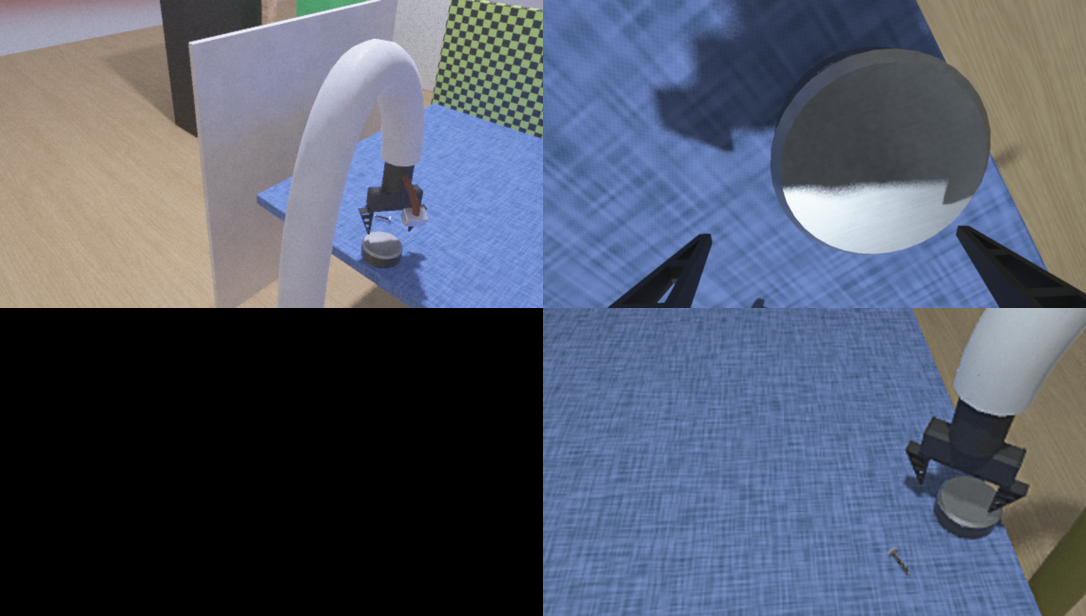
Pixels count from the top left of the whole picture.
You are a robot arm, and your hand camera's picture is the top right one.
**Question:** Next, the distance between pixel (924,108) and the can at (878,149).
**Answer:** The vector from pixel (924,108) to the can at (878,149) has a length of 0.021 metres.

**Question:** Depth of the can at (878,149) from the viewer?
**Answer:** Along the camera's viewing axis, the can at (878,149) is 0.102 metres out.

**Question:** Between pixel (705,63) and pixel (1041,107), what's closest to the camera?
**Answer:** Measured from the camera, the closer of pixel (705,63) and pixel (1041,107) is pixel (705,63).

**Question:** Which is at less depth: pixel (581,295) or pixel (967,171)?
**Answer:** Of pixel (581,295) and pixel (967,171), the lower depth value goes to pixel (967,171).

**Question:** Check whether the distance from the camera to pixel (924,108) exceeds 0.2 metres. (yes/no)
**Answer:** no

**Question:** Say how far pixel (1041,107) is from pixel (581,295).
**Answer:** The segment joining pixel (1041,107) and pixel (581,295) has a length of 1.092 metres.

